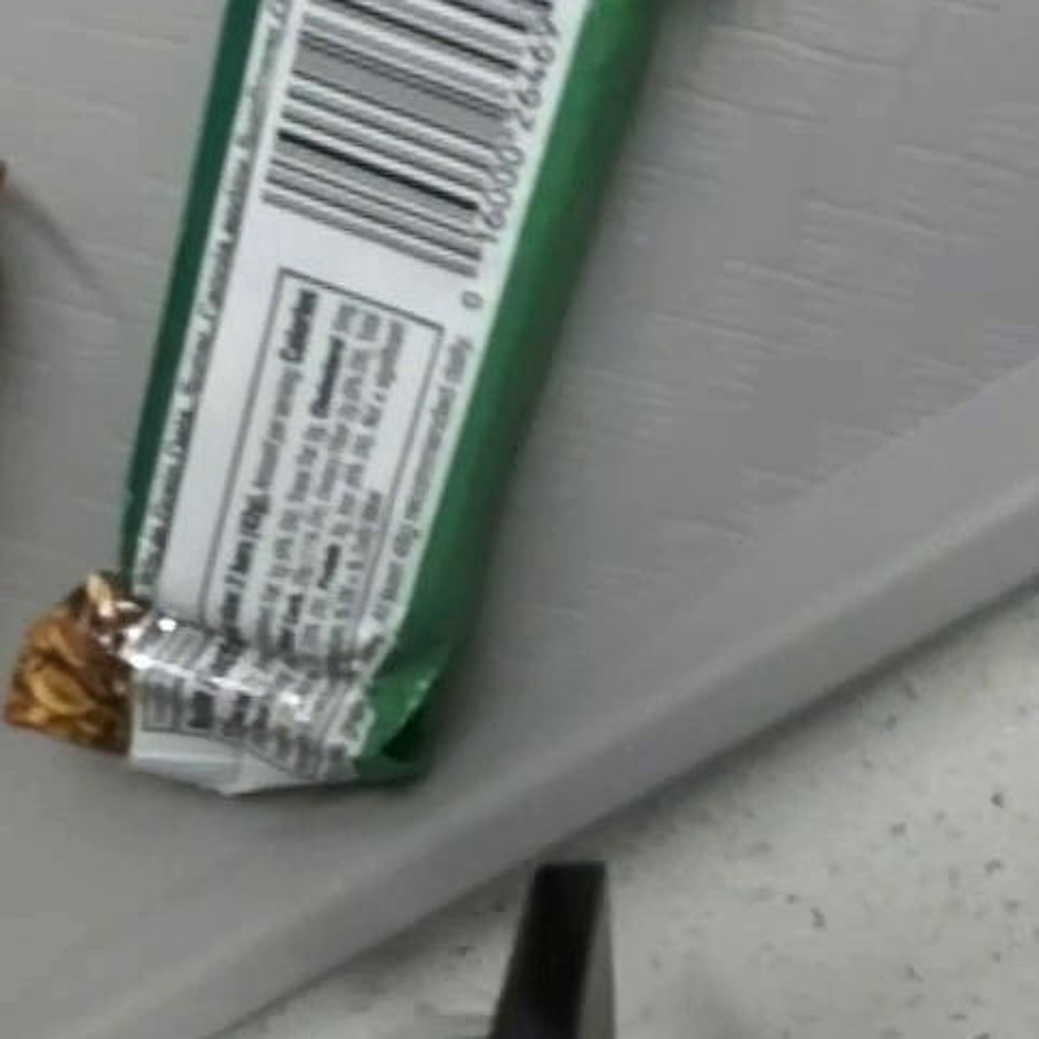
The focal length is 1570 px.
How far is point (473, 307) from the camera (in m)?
0.176
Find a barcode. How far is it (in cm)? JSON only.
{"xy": [393, 167], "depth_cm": 17.1}
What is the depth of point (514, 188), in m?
0.171
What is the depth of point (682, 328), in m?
0.196
